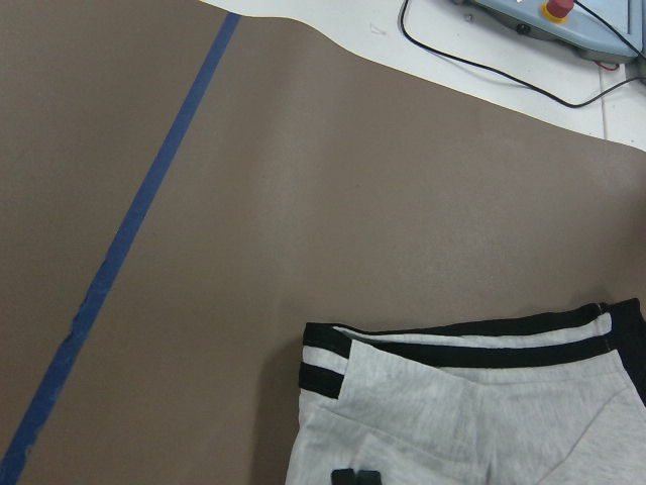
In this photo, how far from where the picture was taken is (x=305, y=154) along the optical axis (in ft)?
1.00

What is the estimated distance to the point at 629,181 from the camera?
1.183 feet

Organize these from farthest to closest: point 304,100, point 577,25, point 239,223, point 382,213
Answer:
1. point 577,25
2. point 304,100
3. point 382,213
4. point 239,223

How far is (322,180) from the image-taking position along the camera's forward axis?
30.0cm

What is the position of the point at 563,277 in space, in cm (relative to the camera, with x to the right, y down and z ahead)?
(15.8, 2.1, 30.9)

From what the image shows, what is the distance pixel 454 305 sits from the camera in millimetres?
282

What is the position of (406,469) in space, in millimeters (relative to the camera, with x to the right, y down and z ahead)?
(41, 111, 232)

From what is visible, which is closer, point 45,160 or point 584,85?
point 45,160

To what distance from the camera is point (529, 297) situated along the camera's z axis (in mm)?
296

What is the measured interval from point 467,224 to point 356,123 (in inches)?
4.04

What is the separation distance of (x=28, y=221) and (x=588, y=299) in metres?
0.34

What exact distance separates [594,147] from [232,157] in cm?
28.1

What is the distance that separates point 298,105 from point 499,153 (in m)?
0.15

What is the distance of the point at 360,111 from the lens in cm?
33.3

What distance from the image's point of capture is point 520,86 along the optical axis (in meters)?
0.55

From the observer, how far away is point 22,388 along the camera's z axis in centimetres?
21.5

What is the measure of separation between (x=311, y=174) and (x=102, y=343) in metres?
0.15

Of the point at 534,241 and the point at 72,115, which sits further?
the point at 534,241

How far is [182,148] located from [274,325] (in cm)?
12.4

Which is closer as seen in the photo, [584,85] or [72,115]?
[72,115]

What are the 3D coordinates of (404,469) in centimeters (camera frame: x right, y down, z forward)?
(4.0, 11.1, 23.2)

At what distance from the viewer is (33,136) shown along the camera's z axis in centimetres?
27.0

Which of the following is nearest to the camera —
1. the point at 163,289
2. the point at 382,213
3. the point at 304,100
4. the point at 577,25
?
the point at 163,289
